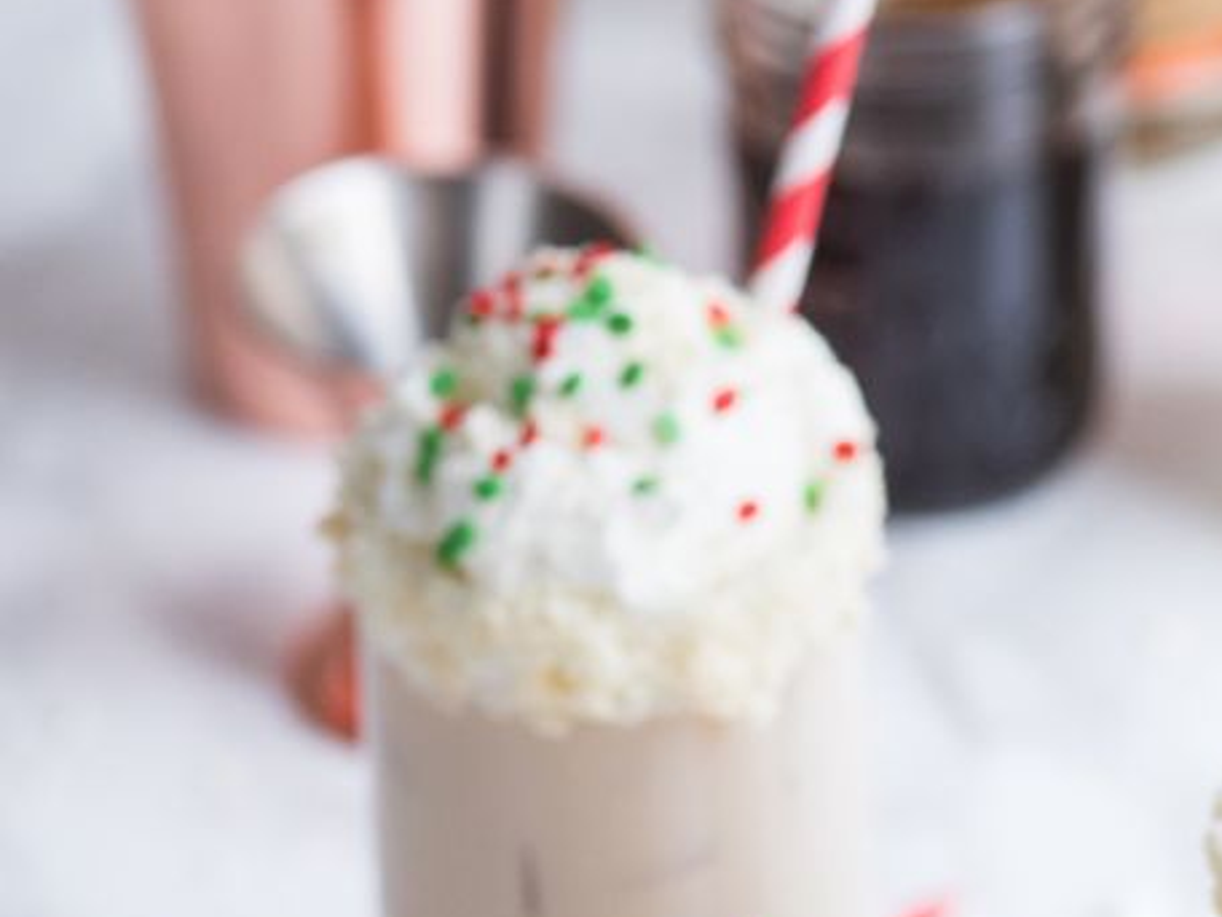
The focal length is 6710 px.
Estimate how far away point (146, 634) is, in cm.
103.1
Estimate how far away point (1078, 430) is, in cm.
107.0
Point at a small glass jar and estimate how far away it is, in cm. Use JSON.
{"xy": [947, 140], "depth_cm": 101.8}
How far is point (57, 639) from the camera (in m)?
1.030
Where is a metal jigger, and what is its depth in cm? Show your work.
Location: (392, 298)
Endpoints: (290, 682), (432, 172)
Size in pixels = sqrt((432 - 290)^2 + (682 - 172)^2) = 529 px
Physical size: about 8.0 cm
Distance = focal length * physical size / size in pixels = 6710 * 8.0 / 529 = 101.5 cm
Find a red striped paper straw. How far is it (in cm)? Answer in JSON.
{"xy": [832, 79], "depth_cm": 85.1}
